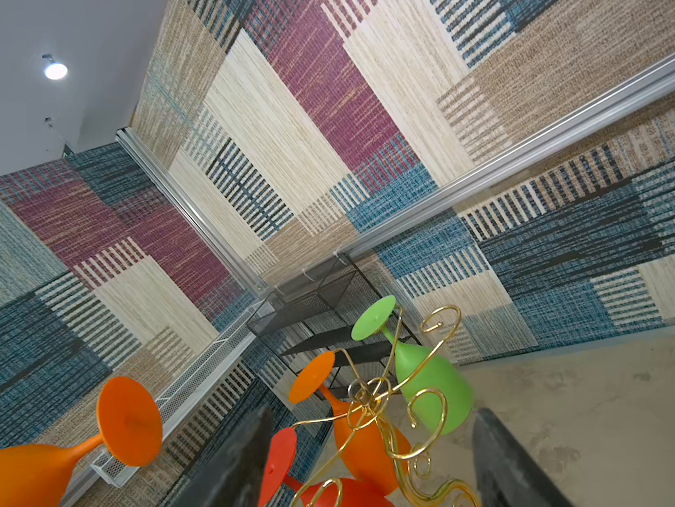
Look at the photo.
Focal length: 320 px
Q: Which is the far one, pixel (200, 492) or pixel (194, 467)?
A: pixel (194, 467)
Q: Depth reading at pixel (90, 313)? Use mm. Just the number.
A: 758
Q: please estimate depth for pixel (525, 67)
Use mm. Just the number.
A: 420
